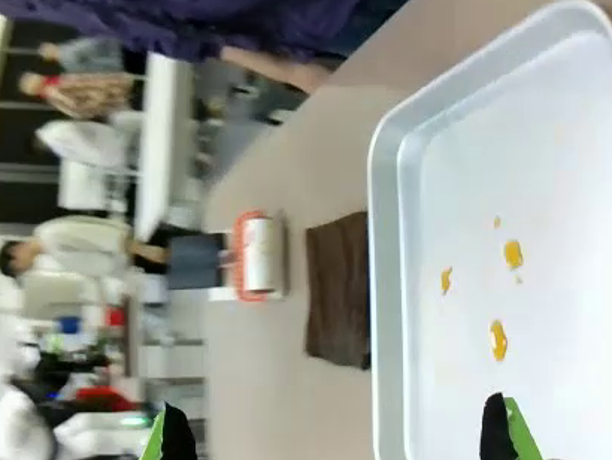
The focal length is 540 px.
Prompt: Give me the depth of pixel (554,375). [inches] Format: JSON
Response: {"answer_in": 13.3}

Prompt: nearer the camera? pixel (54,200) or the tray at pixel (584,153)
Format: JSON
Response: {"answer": "tray at pixel (584,153)"}

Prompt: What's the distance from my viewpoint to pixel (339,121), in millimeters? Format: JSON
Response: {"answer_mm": 662}

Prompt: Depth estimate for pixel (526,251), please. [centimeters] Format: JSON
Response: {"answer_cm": 37.3}

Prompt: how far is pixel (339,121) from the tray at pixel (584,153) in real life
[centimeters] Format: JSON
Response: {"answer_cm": 37.4}

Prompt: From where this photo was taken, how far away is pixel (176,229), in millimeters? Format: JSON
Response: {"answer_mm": 2075}

